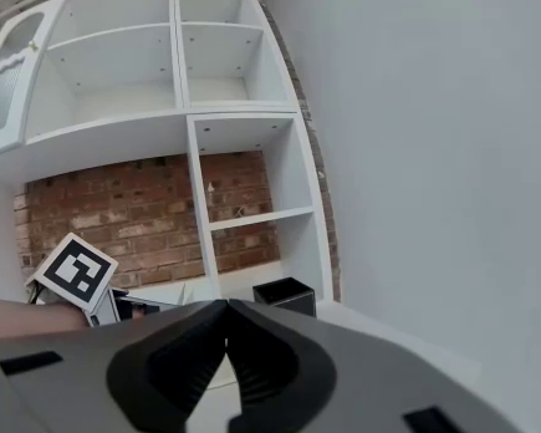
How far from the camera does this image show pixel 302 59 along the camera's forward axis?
2.567 ft

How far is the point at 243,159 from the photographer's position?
71.5 cm

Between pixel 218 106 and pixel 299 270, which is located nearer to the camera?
pixel 218 106

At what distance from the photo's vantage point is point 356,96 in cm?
62.1

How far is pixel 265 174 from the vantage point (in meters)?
0.753

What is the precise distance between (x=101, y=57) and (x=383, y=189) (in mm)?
1015

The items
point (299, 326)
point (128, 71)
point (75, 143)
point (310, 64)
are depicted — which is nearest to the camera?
point (299, 326)

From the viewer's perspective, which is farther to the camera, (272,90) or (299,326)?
(272,90)

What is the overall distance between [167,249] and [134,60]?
661 millimetres

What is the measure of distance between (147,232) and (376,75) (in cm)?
95.0

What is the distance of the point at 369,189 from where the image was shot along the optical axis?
2.216 ft

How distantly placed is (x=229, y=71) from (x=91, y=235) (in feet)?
2.654

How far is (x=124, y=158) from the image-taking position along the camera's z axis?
456 millimetres

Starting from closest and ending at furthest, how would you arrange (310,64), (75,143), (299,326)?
(299,326) → (75,143) → (310,64)

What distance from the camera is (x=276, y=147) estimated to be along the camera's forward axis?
1.843ft

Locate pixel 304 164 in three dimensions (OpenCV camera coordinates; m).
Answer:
(0.086, -0.128, 0.470)

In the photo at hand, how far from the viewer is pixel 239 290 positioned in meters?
0.609

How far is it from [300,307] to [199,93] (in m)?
0.741

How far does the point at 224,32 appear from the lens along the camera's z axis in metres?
0.422

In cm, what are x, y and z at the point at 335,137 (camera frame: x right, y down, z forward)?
(28.2, -32.7, 76.7)

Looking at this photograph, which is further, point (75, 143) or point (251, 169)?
point (251, 169)

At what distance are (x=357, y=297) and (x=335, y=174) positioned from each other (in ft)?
1.771

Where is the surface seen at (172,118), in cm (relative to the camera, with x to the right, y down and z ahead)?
(-20.9, -21.9, 34.7)
